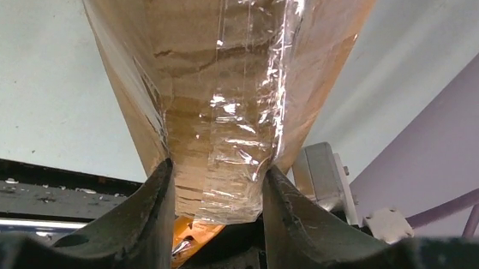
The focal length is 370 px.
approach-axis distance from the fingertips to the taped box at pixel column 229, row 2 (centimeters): 1.5
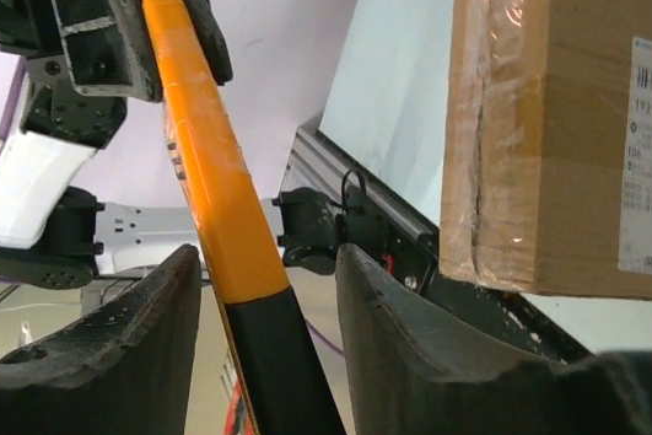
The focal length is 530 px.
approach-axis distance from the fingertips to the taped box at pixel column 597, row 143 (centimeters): 11.4
